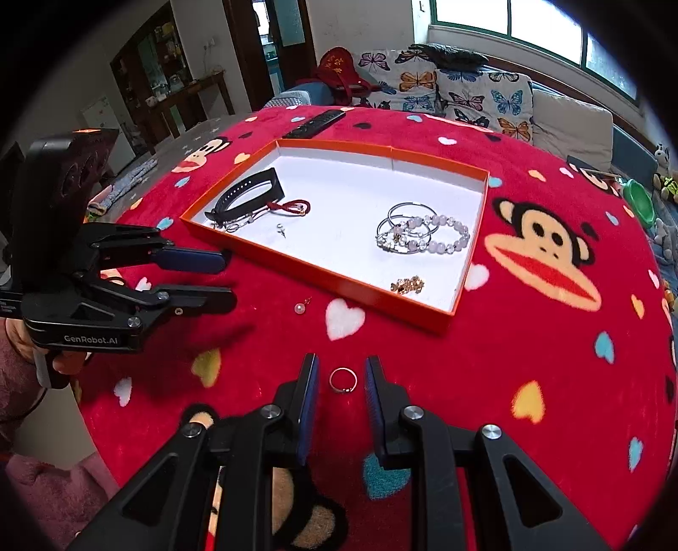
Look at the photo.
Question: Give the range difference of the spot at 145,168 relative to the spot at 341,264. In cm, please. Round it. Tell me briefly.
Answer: Looks like 27 centimeters.

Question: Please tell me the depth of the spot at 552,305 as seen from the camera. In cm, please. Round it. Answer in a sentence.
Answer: It's roughly 17 centimeters from the lens.

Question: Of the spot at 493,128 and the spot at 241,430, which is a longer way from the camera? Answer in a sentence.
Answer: The spot at 493,128 sits farther back.

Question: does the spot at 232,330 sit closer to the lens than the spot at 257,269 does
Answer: Yep

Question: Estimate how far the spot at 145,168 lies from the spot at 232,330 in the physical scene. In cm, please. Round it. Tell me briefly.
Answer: 63 centimeters or so.

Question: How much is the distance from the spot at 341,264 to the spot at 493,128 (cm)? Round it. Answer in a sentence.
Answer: I'd say 143 centimeters.

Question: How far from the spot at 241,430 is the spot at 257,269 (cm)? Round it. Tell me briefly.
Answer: approx 17 centimeters

